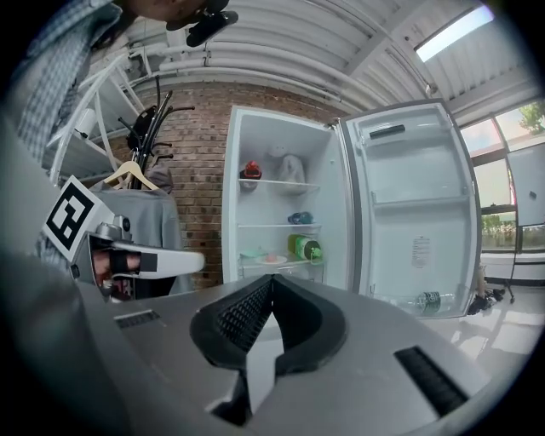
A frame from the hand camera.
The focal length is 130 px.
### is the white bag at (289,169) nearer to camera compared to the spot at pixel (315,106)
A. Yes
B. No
A.

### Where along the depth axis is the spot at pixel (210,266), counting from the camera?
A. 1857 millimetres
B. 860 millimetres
B.

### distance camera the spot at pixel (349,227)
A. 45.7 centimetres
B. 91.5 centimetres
A.

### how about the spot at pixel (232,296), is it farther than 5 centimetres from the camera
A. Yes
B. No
A.

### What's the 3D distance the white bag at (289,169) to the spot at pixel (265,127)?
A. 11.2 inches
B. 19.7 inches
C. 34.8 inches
A.

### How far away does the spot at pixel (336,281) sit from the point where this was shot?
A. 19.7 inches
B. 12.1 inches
A.

